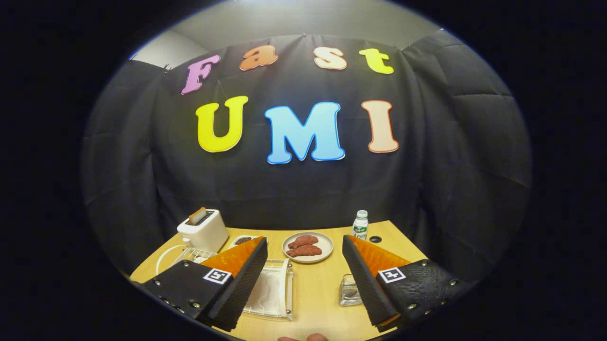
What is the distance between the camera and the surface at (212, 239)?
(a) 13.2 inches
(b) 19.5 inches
(b)
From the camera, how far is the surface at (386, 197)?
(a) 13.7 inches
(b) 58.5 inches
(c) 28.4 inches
(c)
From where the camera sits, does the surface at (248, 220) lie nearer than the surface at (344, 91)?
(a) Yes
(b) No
(b)
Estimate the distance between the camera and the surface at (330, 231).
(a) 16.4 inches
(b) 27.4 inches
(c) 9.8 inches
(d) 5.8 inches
(b)
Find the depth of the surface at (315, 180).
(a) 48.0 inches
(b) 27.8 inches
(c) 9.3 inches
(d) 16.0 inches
(b)
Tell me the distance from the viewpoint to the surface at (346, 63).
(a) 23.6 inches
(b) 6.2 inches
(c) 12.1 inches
(a)
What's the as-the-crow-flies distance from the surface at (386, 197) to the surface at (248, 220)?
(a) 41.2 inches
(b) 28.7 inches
(b)
